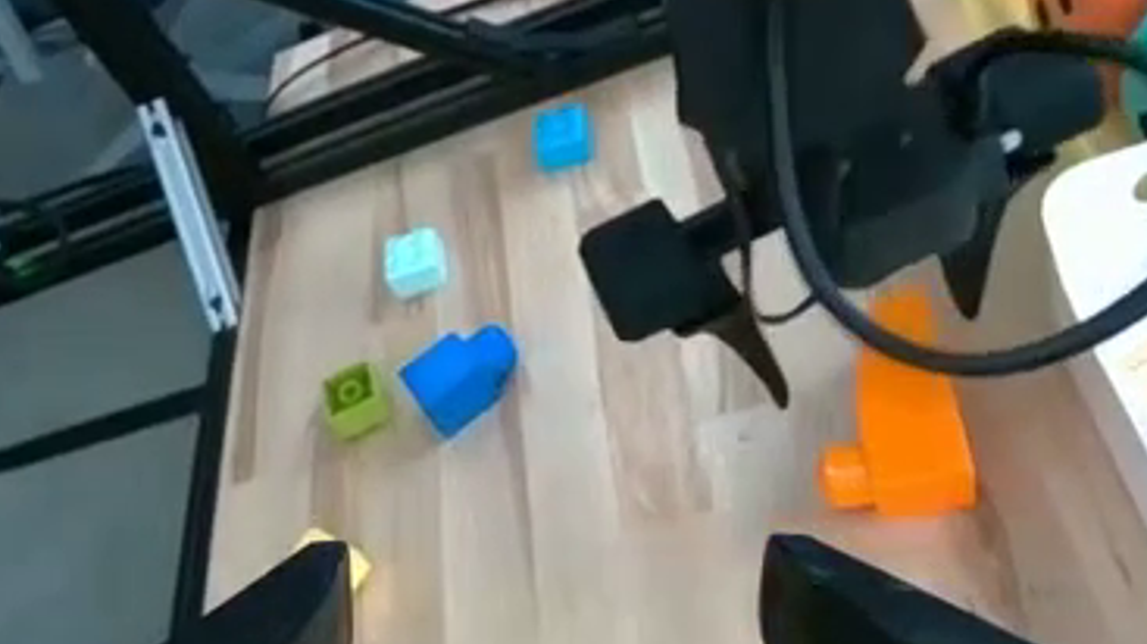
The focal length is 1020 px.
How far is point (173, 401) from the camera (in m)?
2.043
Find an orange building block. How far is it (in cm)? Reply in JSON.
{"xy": [901, 473], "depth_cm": 40.0}
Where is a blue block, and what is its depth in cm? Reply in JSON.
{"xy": [457, 376], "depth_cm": 52.3}
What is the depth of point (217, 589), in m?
0.548
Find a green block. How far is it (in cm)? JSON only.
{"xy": [351, 392], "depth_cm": 56.2}
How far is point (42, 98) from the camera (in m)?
3.059
